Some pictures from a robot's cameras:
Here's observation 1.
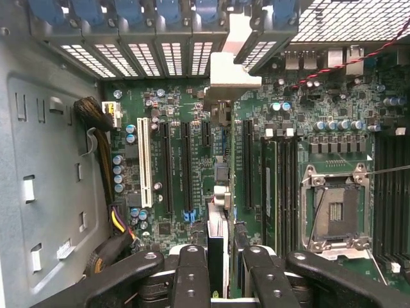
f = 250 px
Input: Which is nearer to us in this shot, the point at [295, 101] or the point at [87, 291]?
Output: the point at [87, 291]
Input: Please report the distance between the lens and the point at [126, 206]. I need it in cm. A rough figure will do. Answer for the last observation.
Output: 25 cm
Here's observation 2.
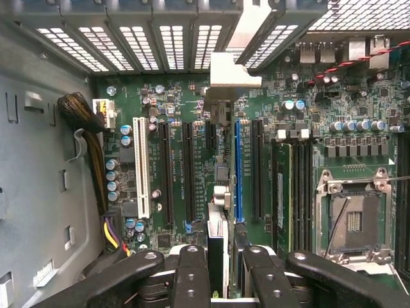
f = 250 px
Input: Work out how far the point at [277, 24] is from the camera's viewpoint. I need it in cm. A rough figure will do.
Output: 13 cm
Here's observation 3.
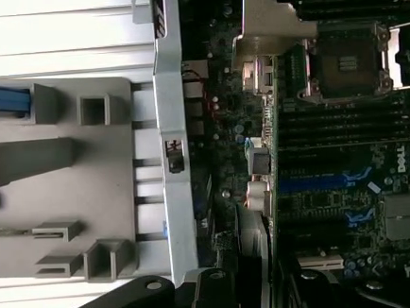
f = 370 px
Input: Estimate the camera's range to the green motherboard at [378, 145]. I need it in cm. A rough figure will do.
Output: 36 cm
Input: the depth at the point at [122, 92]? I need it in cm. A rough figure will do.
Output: 39 cm
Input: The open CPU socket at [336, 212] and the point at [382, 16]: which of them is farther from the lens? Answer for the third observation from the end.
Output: the open CPU socket at [336, 212]
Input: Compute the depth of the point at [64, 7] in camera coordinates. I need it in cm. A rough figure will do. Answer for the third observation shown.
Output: 39 cm
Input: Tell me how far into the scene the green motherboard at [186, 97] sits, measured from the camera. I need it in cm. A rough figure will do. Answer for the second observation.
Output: 22 cm
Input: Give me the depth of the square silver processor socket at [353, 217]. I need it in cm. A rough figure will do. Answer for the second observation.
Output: 24 cm
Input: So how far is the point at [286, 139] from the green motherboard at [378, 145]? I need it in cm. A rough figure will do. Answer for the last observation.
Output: 9 cm
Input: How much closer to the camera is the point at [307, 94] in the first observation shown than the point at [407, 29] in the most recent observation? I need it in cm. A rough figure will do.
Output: 9 cm
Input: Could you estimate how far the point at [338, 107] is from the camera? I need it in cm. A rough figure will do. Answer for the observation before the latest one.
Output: 23 cm
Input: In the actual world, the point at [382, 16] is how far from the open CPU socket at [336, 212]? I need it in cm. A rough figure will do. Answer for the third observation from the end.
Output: 18 cm
